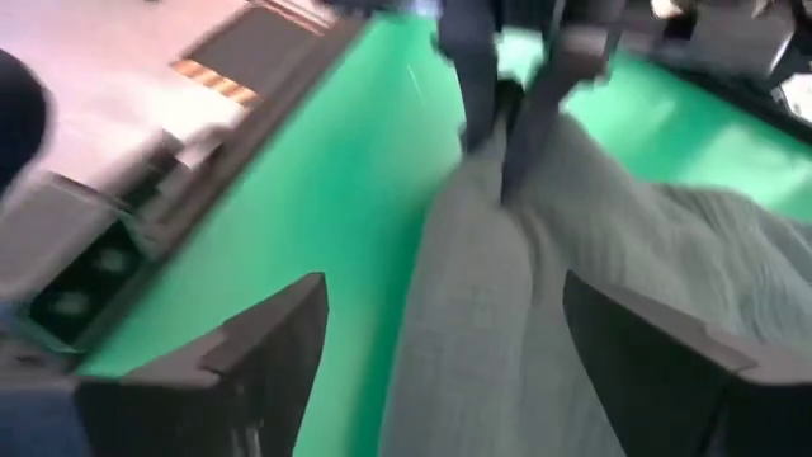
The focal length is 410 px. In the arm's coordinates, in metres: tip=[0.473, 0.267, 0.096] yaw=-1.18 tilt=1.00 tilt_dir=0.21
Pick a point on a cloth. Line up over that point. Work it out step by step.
Cloth: pixel (486, 239)
Where the gripper would land: (374, 381)
Error right in the picture ≈ 0.041 m
Error up in the picture ≈ 0.057 m
Picture right, in the arm's axes = (cos(yaw), sin(yaw)) = (cos(-1.18), sin(-1.18)) = (0.381, -0.925)
Picture up, in the arm's axes = (-sin(yaw), cos(yaw)) = (0.925, 0.381)
Move = error right · picture right + error up · picture up = 0.041 · (0.381, -0.925) + 0.057 · (0.925, 0.381) = (0.068, -0.016) m
Target = tip + move = (0.473, 0.267) + (0.068, -0.016) = (0.541, 0.251) m
Length of the move = √(0.068² + (-0.016)²) = 0.070 m
Lined up already (within 0.02 m)? 0.070 ≥ 0.02, so no
